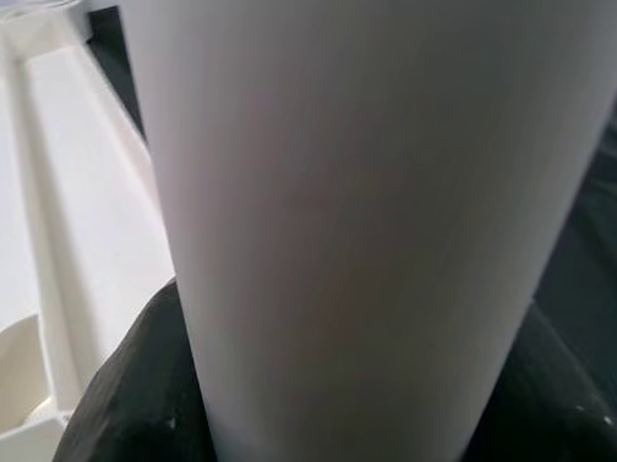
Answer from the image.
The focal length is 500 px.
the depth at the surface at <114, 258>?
About 18.3 cm
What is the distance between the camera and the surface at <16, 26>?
About 38.1 cm
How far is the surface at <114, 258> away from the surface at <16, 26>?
About 31.1 cm
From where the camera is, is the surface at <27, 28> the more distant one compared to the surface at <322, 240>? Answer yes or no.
Yes
